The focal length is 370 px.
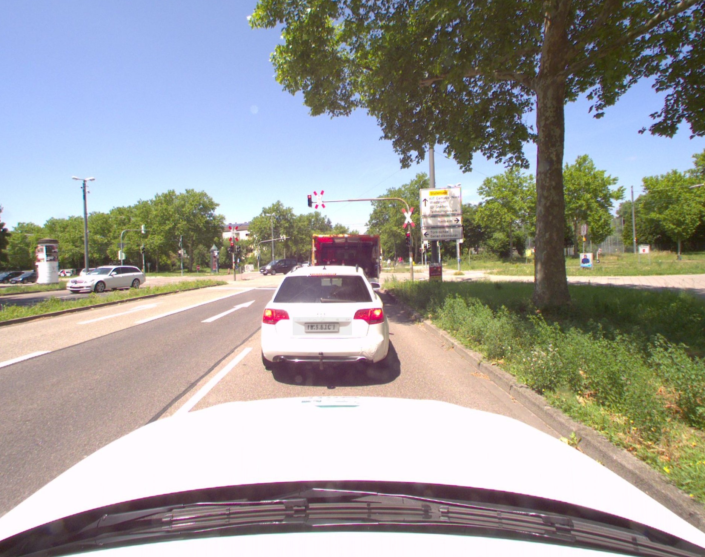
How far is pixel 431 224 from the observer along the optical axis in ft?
61.2

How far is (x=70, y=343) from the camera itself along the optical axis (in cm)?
679

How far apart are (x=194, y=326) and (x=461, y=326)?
595 centimetres

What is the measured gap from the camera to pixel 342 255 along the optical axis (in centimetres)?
1516

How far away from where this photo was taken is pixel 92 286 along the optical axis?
1887cm

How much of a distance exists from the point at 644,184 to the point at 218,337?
64413 mm

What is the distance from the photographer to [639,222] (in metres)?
61.0

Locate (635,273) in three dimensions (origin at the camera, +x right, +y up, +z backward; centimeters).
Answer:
(1560, 37, -2164)

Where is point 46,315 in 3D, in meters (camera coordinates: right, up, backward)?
(-9.07, -1.07, -10.23)

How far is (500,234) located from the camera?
2433 inches

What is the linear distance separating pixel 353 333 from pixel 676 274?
23.9m

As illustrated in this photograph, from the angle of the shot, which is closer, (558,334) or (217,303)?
(558,334)

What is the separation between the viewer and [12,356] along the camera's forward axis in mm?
5769

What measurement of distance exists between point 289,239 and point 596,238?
5496 centimetres

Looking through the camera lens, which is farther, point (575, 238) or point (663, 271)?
point (575, 238)

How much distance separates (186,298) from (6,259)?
33771 mm

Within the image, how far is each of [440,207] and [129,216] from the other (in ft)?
241

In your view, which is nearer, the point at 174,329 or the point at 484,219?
the point at 174,329

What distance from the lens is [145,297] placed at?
50.5ft

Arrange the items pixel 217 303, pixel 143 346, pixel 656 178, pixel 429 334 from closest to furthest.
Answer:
pixel 143 346, pixel 429 334, pixel 217 303, pixel 656 178

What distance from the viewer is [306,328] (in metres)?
4.40

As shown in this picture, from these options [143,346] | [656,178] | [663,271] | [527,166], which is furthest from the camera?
[656,178]

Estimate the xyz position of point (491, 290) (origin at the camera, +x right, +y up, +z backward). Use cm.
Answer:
(489, -38, -1354)
